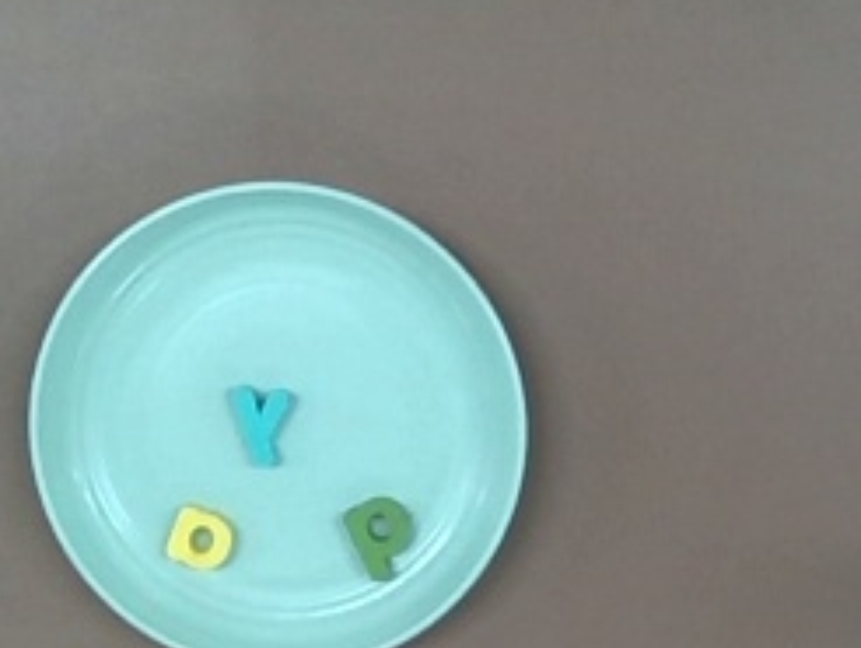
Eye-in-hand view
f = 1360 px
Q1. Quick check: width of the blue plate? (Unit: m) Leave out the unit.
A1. 0.198

